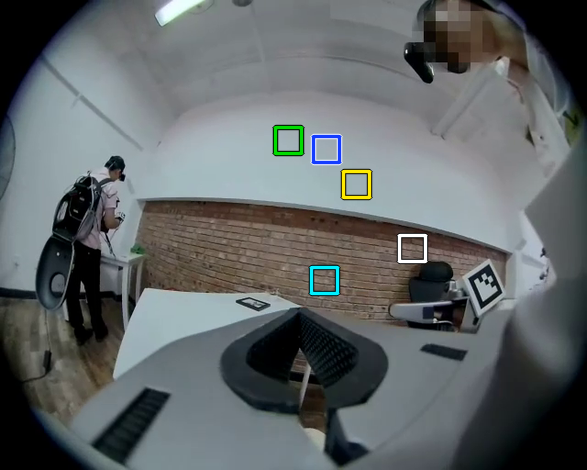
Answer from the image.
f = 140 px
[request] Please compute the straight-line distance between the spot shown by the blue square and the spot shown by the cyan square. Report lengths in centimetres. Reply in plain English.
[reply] About 108.7 cm apart.
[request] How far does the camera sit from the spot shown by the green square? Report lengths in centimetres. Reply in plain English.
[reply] 110.8 cm from the camera.
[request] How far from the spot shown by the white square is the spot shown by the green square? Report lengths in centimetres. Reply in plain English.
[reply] It comes to 145.0 cm.
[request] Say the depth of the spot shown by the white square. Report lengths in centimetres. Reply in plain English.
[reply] The depth is 97.9 cm.
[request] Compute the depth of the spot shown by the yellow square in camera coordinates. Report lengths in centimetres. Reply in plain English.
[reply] Close to 98.0 cm.
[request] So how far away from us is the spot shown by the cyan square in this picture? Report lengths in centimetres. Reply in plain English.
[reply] It's about 100.2 cm away.
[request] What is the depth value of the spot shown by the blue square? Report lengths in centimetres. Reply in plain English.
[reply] About 105.9 cm from the camera.
